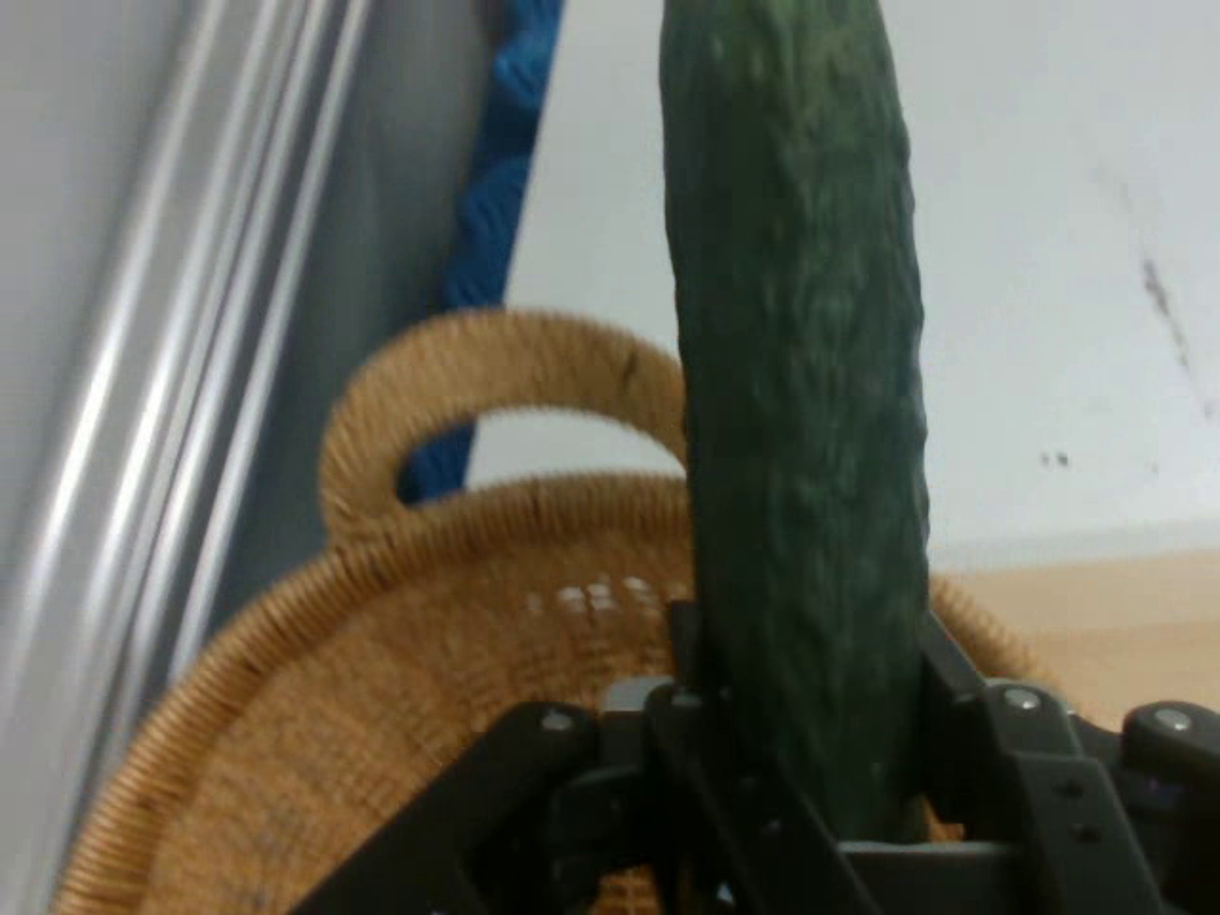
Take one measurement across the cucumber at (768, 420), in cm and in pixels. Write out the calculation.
Physical size ≈ 2.9 cm
Edge pixels: (686, 428), (922, 408)
Size in the image = √((922 - 686)² + (428 - 408)²) = 237 px
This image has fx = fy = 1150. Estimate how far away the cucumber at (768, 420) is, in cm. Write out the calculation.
Distance = focal length × physical size / size in the image = 1150 × 2.9 / 237 = 14.1 cm
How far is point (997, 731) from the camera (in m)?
0.125
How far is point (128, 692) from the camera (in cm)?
44.8
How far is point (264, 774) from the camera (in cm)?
31.5
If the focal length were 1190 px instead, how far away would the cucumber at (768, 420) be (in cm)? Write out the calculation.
Distance = focal length × physical size / size in the image = 1190 × 2.9 / 237 = 14.6 cm
